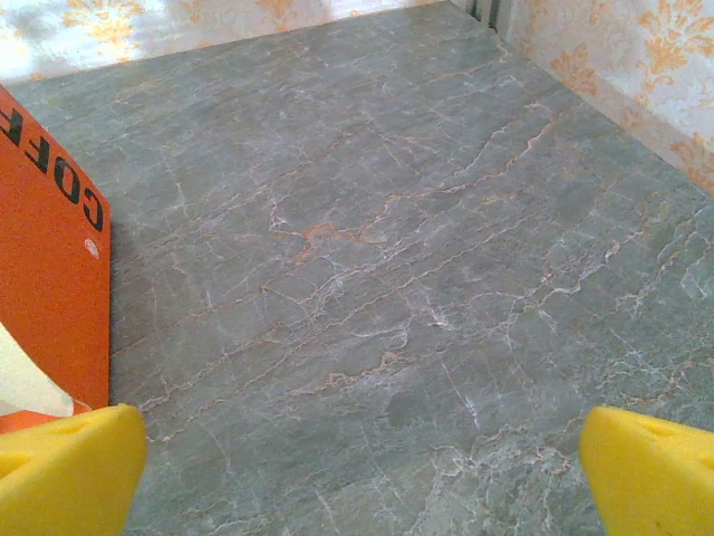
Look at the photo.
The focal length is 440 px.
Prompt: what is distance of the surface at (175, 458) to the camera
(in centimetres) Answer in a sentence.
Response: Relative to the camera, the surface at (175, 458) sits at a depth of 15.8 cm.

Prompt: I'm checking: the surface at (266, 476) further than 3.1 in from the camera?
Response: yes

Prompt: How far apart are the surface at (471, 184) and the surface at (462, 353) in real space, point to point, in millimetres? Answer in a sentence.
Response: The direct distance between the surface at (471, 184) and the surface at (462, 353) works out to 108 mm.

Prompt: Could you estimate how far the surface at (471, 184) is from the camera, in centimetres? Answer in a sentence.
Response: From the viewpoint of this photo, the surface at (471, 184) is 24.7 cm away.

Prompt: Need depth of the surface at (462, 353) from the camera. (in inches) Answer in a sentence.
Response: In camera coordinates, the surface at (462, 353) has a depth of 7.1 in.

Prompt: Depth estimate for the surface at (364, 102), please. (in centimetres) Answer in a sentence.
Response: The surface at (364, 102) has a depth from the camera of 31.0 cm.

